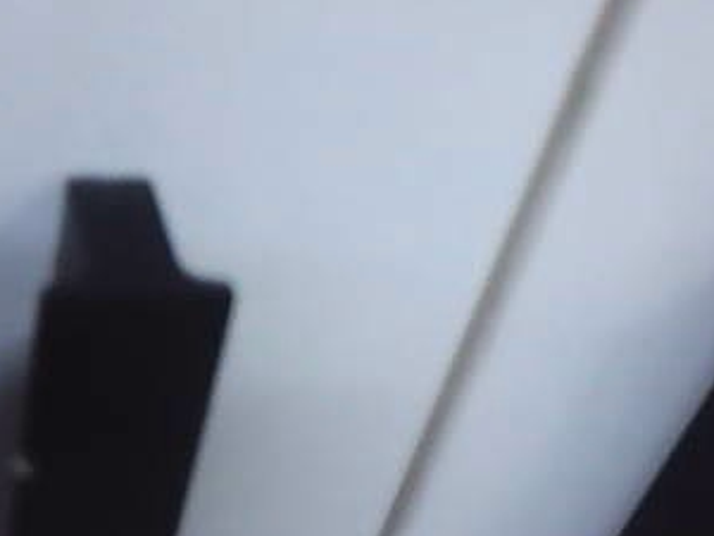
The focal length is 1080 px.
Of the surface at column 436, row 287 and the surface at column 70, row 8, the one sitting further away is the surface at column 436, row 287.
Of the surface at column 548, row 399 and the surface at column 205, row 346, the one sitting further away is the surface at column 548, row 399.
The surface at column 36, row 58 sits 2.8 inches from the camera.
The surface at column 177, row 110 appears at a camera distance of 3.0 inches.
Looking through the camera, the surface at column 196, row 101 is about 3.0 inches away.
